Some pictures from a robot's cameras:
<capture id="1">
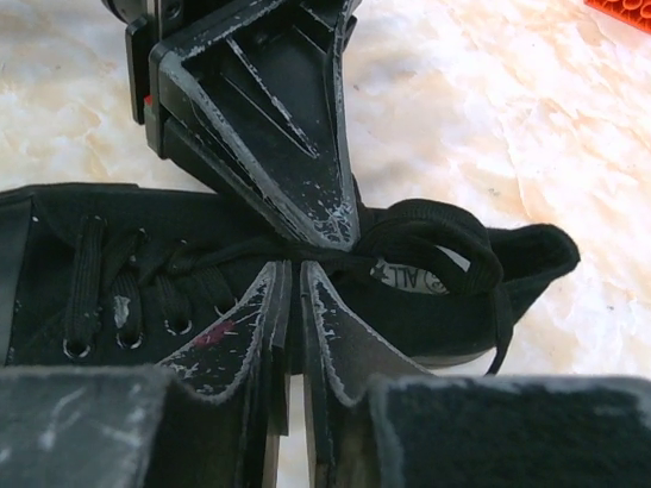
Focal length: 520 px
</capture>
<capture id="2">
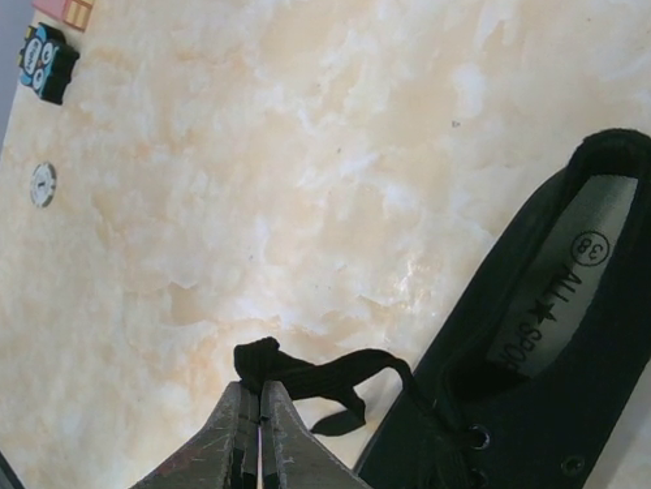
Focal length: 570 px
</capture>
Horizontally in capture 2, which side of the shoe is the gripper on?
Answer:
Left
